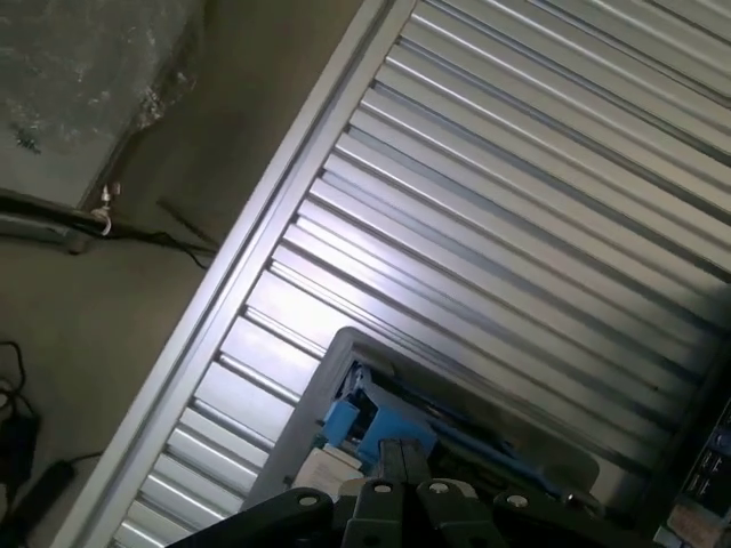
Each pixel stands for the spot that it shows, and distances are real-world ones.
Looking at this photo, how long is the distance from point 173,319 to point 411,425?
3.763ft

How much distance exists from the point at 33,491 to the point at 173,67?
114.8 centimetres

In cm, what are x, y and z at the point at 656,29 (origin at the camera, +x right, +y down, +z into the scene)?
(22.6, -19.4, 34.4)

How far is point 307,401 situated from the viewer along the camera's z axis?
0.327m

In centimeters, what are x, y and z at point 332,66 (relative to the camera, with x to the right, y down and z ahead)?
(-2.5, -16.5, 34.7)

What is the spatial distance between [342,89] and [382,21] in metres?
0.064

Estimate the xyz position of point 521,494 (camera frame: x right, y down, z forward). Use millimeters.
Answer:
(37, 51, 105)

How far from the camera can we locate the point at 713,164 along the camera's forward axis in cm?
33.7

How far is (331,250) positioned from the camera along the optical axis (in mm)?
340

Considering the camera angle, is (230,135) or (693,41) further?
(230,135)

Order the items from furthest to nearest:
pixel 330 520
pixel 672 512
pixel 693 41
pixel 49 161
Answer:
pixel 49 161 → pixel 693 41 → pixel 672 512 → pixel 330 520

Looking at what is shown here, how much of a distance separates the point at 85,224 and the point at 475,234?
0.333 meters

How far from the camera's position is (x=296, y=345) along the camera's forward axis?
0.337 metres

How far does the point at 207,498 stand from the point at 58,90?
105.4cm

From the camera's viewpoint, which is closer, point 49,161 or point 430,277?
point 430,277

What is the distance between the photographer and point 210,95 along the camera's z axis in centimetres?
120.3

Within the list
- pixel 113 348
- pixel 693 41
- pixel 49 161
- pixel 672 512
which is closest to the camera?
pixel 672 512

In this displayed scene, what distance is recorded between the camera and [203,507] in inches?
13.03

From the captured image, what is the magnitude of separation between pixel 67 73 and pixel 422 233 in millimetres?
1053

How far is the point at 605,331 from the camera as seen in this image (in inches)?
13.06

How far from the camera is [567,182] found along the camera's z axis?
0.338 metres

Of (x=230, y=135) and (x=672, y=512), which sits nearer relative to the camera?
(x=672, y=512)

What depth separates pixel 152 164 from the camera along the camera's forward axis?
1198mm
